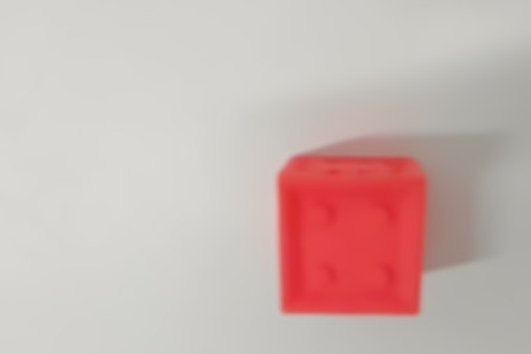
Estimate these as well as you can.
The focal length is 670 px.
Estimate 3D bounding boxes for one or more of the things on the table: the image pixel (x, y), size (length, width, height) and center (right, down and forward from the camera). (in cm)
1. red plastic block: [352, 229], [5.4, 5.3, 5.3], [3.5, 2.1, 26.8] cm

